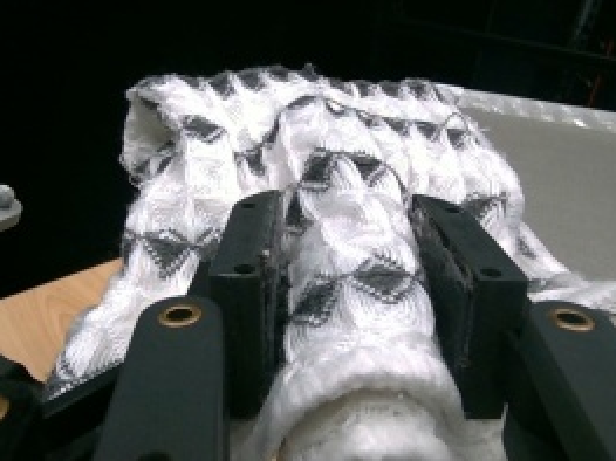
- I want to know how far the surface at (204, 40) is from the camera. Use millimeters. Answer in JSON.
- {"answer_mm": 1170}
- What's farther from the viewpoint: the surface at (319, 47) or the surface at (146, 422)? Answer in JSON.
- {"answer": "surface at (319, 47)"}
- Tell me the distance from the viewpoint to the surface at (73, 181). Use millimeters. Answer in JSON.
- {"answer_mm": 1053}
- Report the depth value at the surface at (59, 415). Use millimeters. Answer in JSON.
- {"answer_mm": 63}
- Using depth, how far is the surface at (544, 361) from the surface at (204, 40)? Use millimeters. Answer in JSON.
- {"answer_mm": 1225}
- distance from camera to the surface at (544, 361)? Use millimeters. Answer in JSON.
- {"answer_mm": 66}
